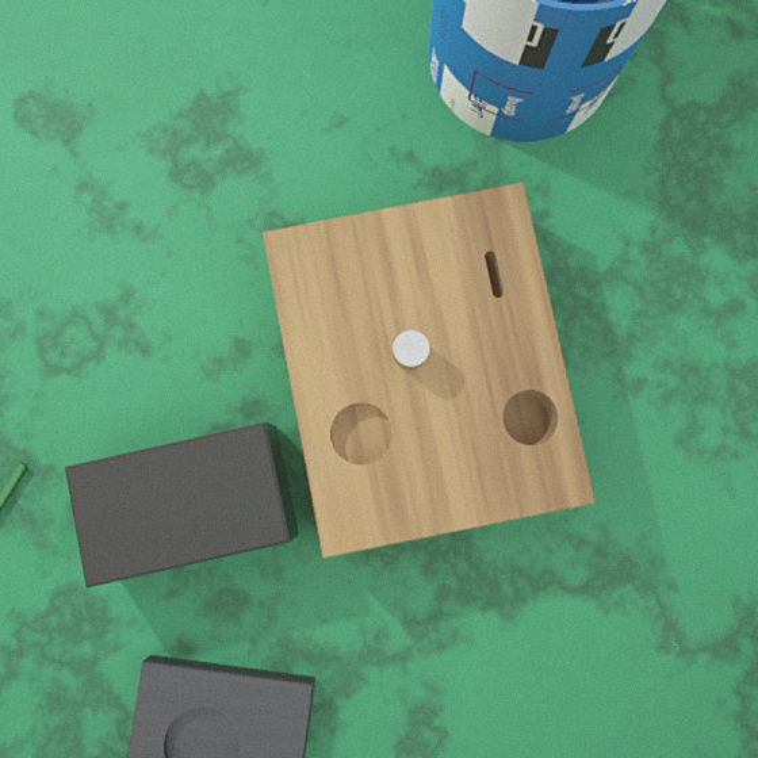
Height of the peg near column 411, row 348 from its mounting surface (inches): 0.6
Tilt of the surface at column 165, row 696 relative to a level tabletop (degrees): 0
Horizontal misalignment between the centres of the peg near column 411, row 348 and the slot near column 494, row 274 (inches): 2.0
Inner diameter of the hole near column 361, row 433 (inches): 1.0
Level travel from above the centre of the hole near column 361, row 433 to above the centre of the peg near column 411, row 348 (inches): 1.6
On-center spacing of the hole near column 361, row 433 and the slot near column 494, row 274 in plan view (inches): 3.5
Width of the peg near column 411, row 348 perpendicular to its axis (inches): 0.6
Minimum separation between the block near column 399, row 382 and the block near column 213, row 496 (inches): 0.5
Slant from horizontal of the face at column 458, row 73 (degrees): 90
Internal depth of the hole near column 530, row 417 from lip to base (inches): 0.7
